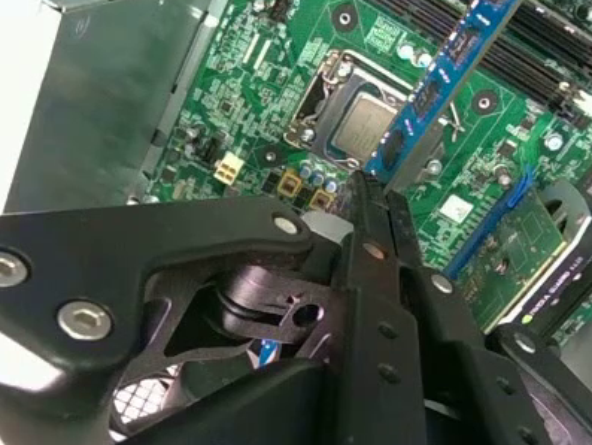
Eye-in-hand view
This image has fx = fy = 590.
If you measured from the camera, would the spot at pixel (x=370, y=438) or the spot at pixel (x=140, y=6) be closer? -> spot at pixel (x=370, y=438)
